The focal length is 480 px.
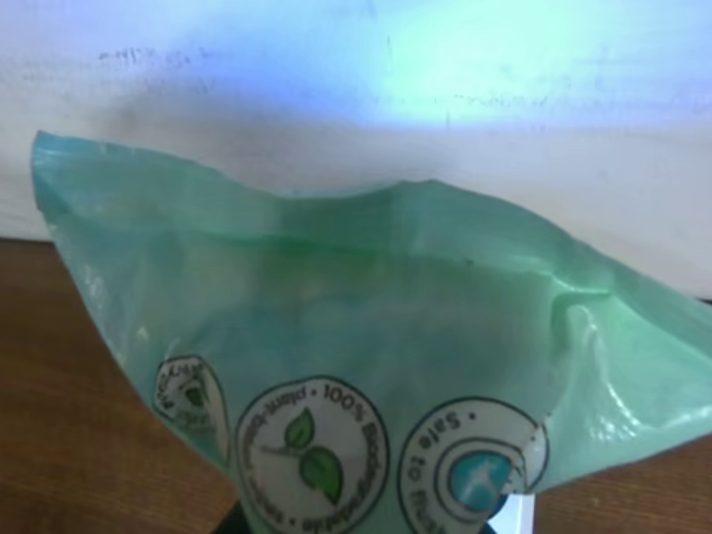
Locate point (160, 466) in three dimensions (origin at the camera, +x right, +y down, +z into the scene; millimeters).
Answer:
(-100, 103, 246)

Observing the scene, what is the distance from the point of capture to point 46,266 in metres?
0.331

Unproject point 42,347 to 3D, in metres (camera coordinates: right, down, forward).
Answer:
(-0.196, 0.051, 0.298)

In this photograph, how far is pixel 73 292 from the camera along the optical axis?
1.030ft

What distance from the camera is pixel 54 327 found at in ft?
0.996

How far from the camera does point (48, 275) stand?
0.327 meters

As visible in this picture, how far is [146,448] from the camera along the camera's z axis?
252mm

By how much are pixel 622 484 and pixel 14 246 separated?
403mm

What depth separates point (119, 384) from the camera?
0.274 meters

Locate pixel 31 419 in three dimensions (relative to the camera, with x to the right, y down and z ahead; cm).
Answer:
(-18.8, 8.8, 27.5)

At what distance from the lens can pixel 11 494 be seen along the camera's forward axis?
0.839ft

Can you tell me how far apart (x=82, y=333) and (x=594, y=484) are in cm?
29.1

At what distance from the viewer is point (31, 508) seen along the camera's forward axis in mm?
250

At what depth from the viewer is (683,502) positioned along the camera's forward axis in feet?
0.631
